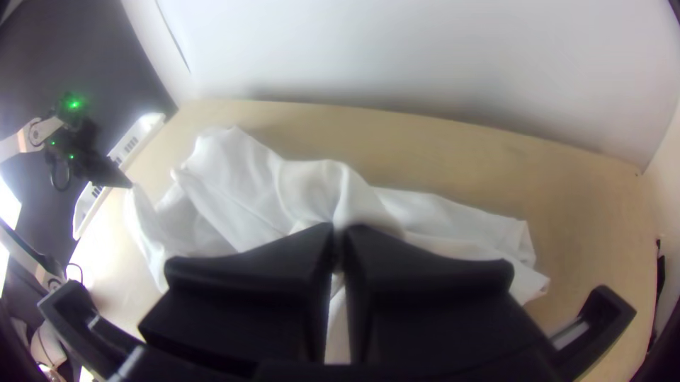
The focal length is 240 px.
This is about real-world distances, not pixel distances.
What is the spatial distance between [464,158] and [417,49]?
29.7 centimetres

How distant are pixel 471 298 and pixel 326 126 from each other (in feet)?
1.248

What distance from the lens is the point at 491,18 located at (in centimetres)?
33.5

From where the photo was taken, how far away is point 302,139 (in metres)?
0.399

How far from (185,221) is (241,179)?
0.115m

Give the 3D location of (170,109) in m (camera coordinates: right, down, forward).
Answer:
(-1.242, -0.386, 1.429)

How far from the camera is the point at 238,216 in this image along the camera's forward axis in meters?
0.290

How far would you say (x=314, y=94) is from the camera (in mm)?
735

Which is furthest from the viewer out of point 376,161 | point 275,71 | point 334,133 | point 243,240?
point 275,71

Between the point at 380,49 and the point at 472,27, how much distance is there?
21.9 cm

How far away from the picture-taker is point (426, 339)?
32 millimetres

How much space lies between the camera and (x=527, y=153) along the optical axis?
0.893 ft

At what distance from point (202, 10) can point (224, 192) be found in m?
0.756

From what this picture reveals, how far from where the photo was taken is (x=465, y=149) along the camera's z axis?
1.005 ft

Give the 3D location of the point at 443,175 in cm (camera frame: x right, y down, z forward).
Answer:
(13.0, 1.6, 28.8)

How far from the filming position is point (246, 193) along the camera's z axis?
0.314 m

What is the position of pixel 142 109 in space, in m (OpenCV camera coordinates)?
(-1.368, -0.366, 1.238)

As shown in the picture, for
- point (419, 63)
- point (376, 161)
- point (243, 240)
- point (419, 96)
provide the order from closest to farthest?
point (243, 240)
point (376, 161)
point (419, 63)
point (419, 96)

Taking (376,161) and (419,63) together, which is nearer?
(376,161)

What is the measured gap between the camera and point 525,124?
0.453 metres

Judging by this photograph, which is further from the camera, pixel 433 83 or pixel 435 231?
pixel 433 83

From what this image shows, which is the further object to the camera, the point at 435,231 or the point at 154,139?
the point at 154,139

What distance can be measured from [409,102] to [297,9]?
375 mm
